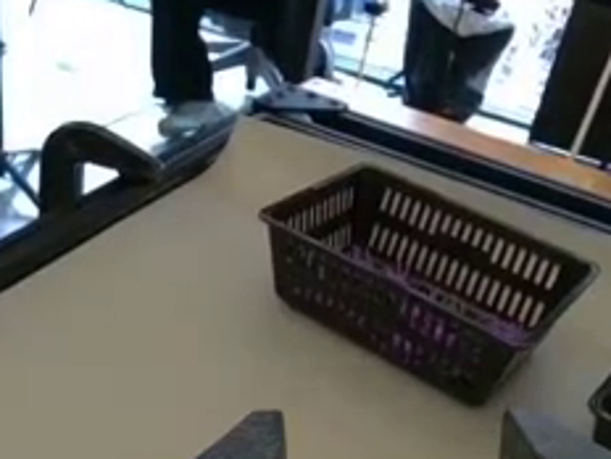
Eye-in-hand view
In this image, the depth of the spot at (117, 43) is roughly 336.4 centimeters.
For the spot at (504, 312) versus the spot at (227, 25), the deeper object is the spot at (227, 25).
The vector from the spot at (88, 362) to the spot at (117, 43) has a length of 312.7 centimeters.
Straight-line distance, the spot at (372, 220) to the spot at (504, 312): 9.9 centimeters.
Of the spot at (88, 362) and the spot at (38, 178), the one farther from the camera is the spot at (38, 178).
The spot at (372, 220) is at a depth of 53.1 centimeters.
